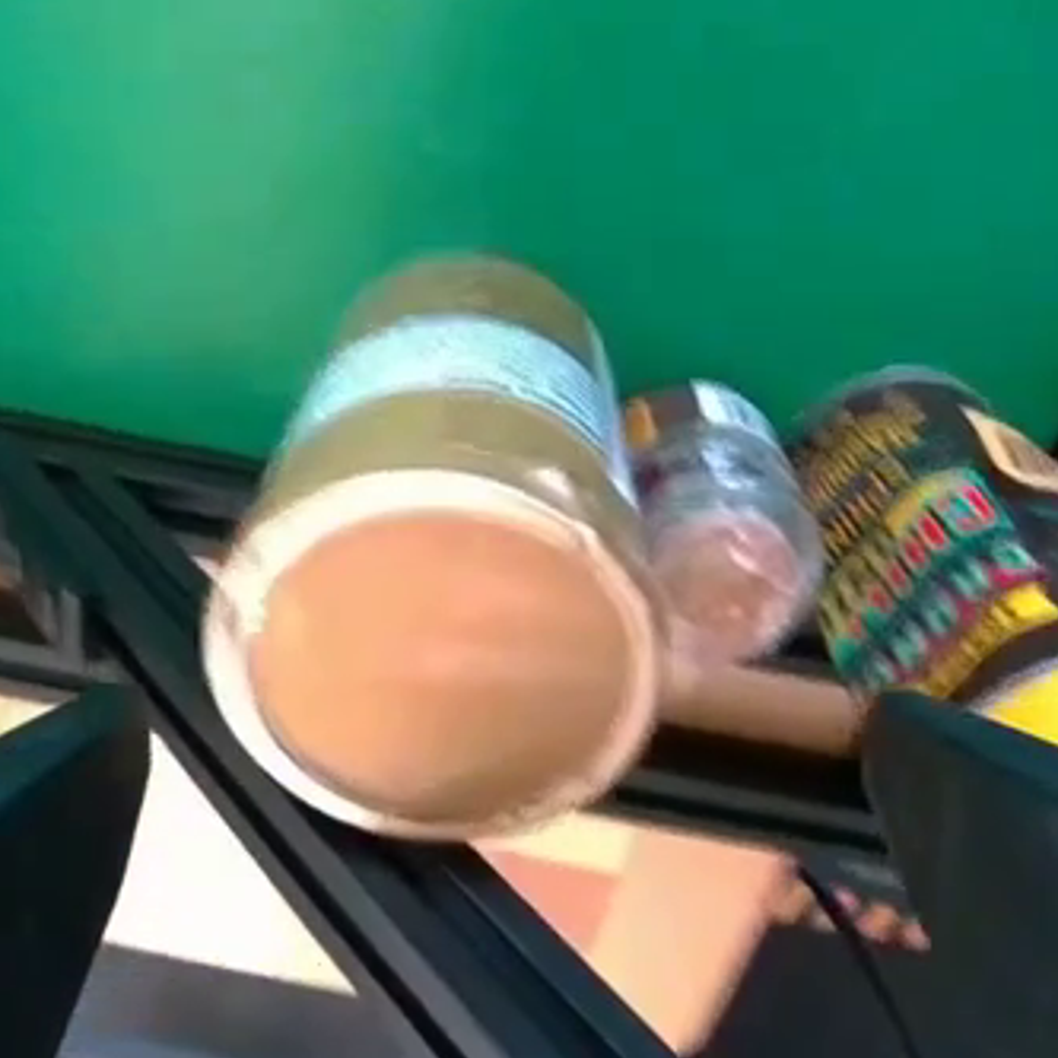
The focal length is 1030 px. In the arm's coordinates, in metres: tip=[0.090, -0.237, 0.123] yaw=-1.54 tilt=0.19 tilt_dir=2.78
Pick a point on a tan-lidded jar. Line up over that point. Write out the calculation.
Tan-lidded jar: at (449, 592)
Going straight down, the gripper lands at: (475, 617)
Error right in the picture ≈ -0.003 m
Error up in the picture ≈ 0.003 m
Picture right, in the arm's axes = (cos(yaw), sin(yaw)) = (cos(-1.54), sin(-1.54)) = (0.031, -1.000)
Picture up, in the arm's axes = (-sin(yaw), cos(yaw)) = (1.000, 0.031)
Move = error right × picture right + error up × picture up = -0.003 × (0.031, -1.000) + 0.003 × (1.000, 0.031) = (0.003, 0.003) m
Target = tip + move = (0.090, -0.237) + (0.003, 0.003) = (0.093, -0.234) m
Length of the move = √(0.003² + 0.003²) = 0.004 m
Lined up to begin with (within 0.02 m)? 0.004 < 0.02, so yes
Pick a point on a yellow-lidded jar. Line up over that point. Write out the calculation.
Yellow-lidded jar: at (1008, 576)
Going straight down, the gripper lands at: (475, 617)
Error right in the picture ≈ 0.081 m
Error up in the picture ≈ -0.009 m, after correcting for the viewing angle (in raw pixels, the point is above the landing spot)
Picture right, in the arm's axes = (cos(yaw), sin(yaw)) = (cos(-1.54), sin(-1.54)) = (0.031, -1.000)
Picture up, in the arm's axes = (-sin(yaw), cos(yaw)) = (1.000, 0.031)
Move = error right × picture right + error up × picture up = 0.081 × (0.031, -1.000) + (-0.009) × (1.000, 0.031) = (-0.006, -0.081) m
Target = tip + move = (0.090, -0.237) + (-0.006, -0.081) = (0.084, -0.318) m
Length of the move = √((-0.006)² + (-0.081)²) = 0.081 m
Lined up to begin with (within 0.02 m)? 0.081 ≥ 0.02, so no
